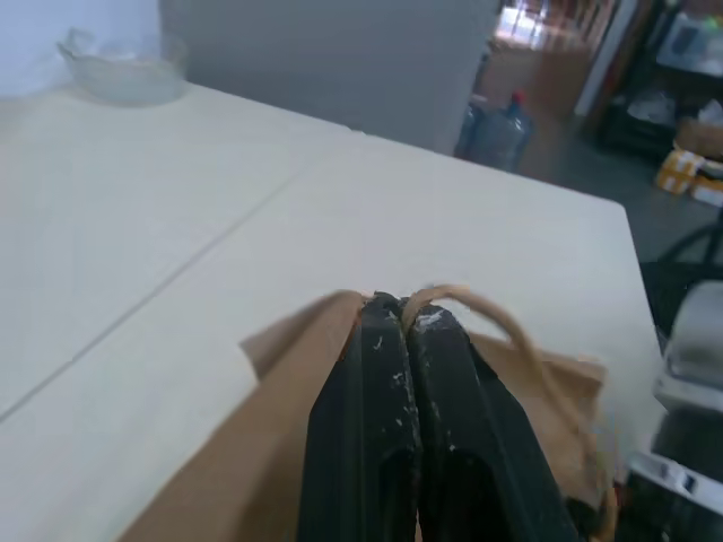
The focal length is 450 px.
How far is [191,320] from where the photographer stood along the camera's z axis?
0.316m

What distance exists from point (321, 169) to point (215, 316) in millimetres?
266

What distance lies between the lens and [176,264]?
1.180ft

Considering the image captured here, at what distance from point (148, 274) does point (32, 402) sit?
122 millimetres

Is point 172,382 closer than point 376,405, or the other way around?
point 376,405

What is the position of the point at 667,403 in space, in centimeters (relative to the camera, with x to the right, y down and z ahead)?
(13.8, 5.7, 19.6)

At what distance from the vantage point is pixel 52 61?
0.579m

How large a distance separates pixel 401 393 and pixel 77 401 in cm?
26.2

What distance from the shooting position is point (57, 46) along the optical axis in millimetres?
577

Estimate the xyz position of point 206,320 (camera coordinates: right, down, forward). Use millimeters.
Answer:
(-109, 32, 318)

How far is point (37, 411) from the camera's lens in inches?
9.71

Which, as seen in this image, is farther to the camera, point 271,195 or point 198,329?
point 271,195

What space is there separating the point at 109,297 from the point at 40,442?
0.113 metres

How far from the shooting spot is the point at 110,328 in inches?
11.79

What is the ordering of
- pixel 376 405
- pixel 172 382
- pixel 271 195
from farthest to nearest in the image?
pixel 271 195 → pixel 172 382 → pixel 376 405

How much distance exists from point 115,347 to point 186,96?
0.487 m

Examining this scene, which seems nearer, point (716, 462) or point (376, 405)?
point (376, 405)

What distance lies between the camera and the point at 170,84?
0.618 m

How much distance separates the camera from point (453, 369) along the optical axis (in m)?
0.068

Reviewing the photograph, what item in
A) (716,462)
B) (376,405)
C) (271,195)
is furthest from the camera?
(271,195)

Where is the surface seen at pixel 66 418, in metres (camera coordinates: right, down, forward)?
(-0.164, 0.080, 0.246)

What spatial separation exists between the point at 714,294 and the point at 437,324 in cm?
19.0

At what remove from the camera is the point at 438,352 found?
71mm
